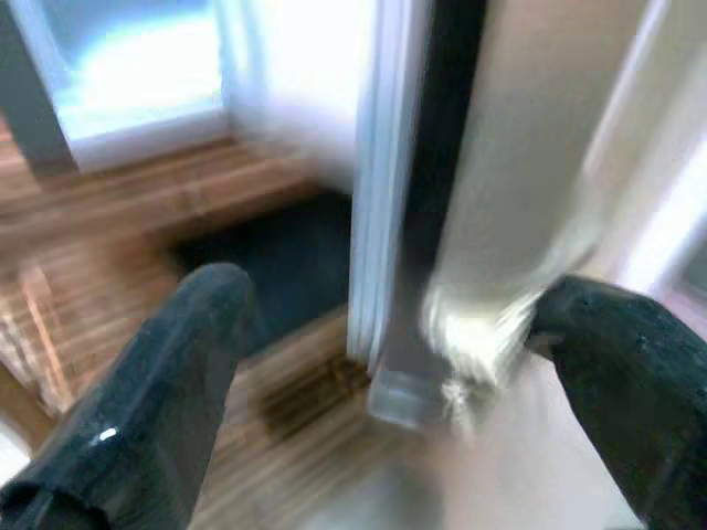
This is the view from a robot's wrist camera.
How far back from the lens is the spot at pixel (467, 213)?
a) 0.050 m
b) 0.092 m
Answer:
b)
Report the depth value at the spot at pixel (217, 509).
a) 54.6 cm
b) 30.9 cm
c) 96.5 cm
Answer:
a)
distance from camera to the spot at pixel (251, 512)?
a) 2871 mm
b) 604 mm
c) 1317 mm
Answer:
b)
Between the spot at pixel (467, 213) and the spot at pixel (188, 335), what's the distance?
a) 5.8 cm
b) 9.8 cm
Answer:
a)
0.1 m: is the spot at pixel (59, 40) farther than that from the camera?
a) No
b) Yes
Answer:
b)
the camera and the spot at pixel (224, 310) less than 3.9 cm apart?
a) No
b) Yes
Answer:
a)
